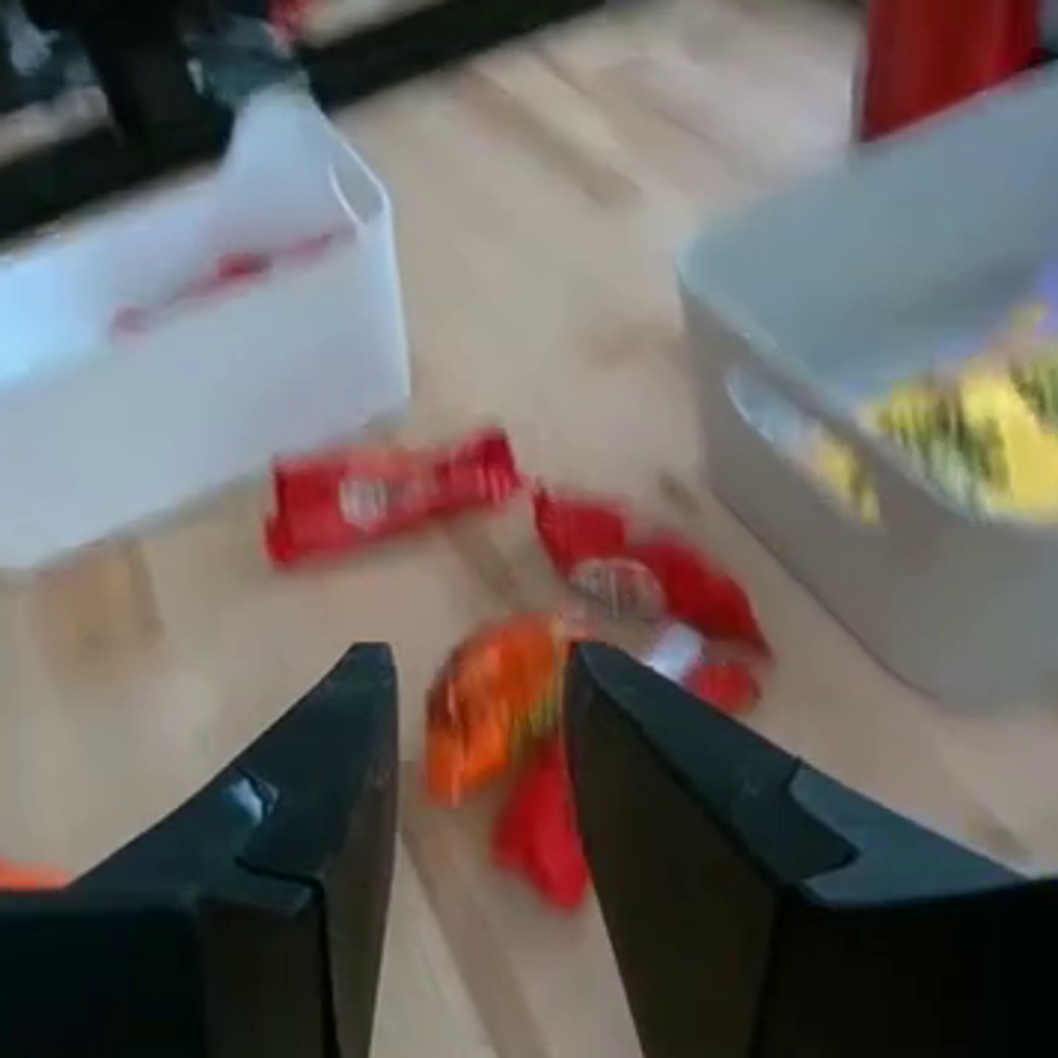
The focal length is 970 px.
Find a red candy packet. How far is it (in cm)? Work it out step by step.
Position in the image: (361, 494)
Endpoints: (268, 518), (512, 454)
Apparent size = √((512 − 268)² + (518 − 454)²) = 252 px
True size ≈ 8.5 cm
Depth = focal length × true size / apparent size = 970 × 8.5 / 252 = 32.7 cm
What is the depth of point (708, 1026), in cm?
7.1
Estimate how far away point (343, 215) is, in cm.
40.6
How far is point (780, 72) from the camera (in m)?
0.49
